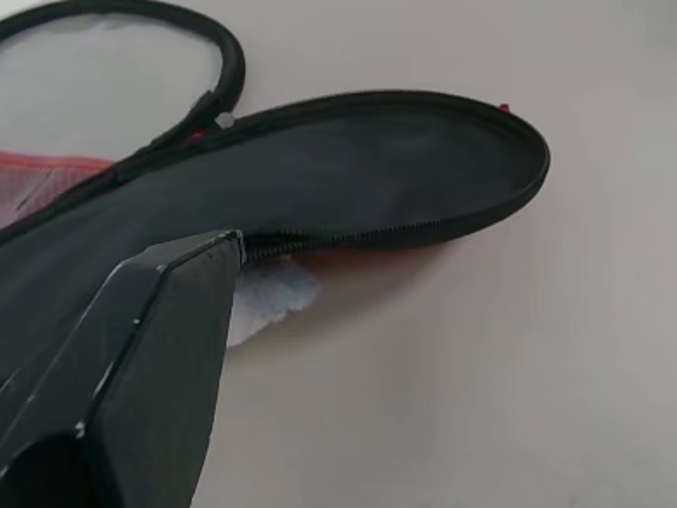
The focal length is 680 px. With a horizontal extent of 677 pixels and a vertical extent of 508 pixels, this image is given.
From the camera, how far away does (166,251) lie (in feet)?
0.293

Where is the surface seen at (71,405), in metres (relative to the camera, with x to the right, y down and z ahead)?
(-0.023, 0.013, 0.062)

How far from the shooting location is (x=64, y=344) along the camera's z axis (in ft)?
0.224

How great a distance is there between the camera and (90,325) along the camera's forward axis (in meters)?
0.070

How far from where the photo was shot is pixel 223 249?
0.100 m

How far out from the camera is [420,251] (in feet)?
0.986

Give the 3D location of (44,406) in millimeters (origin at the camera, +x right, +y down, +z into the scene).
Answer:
(-25, 13, 63)

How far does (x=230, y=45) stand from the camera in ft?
1.315

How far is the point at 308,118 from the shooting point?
33.2 centimetres

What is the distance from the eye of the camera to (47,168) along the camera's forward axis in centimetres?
35.1

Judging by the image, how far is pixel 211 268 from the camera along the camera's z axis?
93 millimetres
